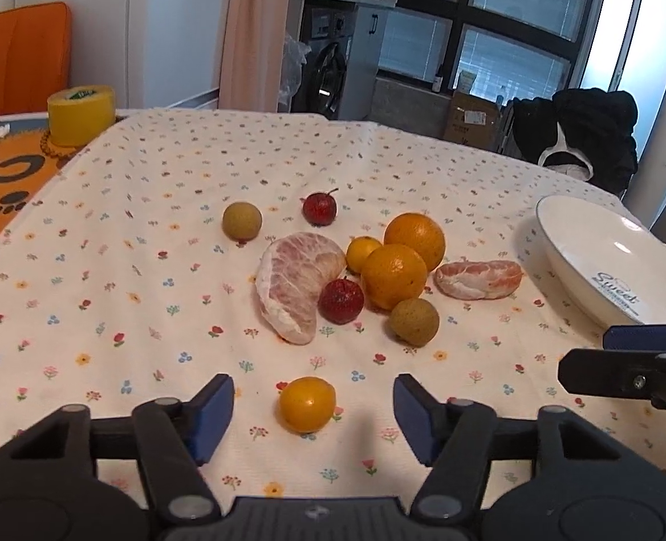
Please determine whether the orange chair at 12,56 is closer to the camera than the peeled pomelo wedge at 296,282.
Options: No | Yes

No

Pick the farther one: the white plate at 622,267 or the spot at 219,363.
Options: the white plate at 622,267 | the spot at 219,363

the white plate at 622,267

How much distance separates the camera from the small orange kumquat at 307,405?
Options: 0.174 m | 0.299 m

0.174 m

